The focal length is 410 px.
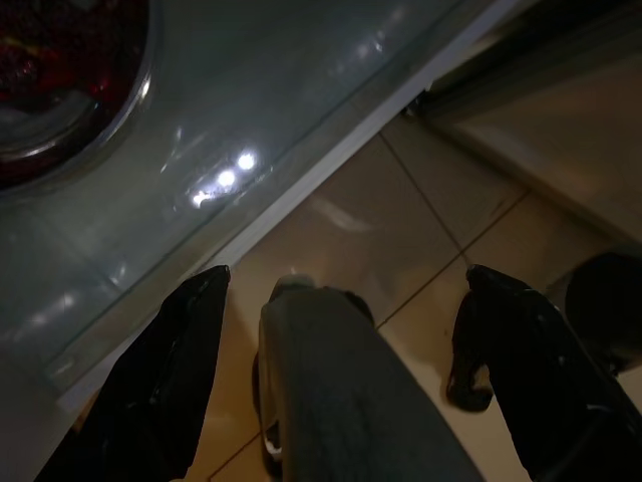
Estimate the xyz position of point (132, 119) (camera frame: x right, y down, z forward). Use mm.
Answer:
(-114, -71, 242)

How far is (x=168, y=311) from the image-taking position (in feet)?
0.289

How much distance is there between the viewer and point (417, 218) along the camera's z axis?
0.648m

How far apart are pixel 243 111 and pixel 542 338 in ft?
0.725

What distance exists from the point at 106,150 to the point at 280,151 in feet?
0.336

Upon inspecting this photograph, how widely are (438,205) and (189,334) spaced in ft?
2.010

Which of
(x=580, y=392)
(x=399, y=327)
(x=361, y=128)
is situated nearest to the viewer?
(x=580, y=392)

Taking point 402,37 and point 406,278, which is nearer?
point 402,37

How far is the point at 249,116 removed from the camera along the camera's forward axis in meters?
0.254

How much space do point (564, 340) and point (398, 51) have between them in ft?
0.787

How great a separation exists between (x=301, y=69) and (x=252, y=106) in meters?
0.041

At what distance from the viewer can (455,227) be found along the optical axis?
26.01 inches

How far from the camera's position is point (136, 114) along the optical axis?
24.2cm

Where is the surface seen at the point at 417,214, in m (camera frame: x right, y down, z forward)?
(0.148, -0.041, 0.649)

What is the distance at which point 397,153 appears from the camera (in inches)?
25.44

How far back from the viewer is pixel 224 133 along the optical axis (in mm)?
251

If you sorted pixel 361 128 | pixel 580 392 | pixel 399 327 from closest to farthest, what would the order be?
pixel 580 392, pixel 361 128, pixel 399 327

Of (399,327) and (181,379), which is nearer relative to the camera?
(181,379)

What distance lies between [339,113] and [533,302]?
8.05 inches

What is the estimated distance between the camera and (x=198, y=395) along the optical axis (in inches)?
3.47

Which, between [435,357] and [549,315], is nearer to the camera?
[549,315]

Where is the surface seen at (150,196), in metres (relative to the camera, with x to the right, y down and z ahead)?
(-0.106, -0.027, 0.247)

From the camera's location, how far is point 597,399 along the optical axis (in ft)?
0.218
